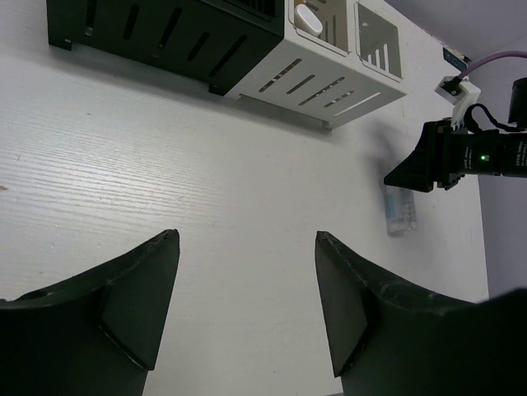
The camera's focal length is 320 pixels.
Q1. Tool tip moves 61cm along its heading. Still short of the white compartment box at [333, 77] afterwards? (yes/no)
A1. No.

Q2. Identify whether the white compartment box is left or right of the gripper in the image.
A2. Right, that's it.

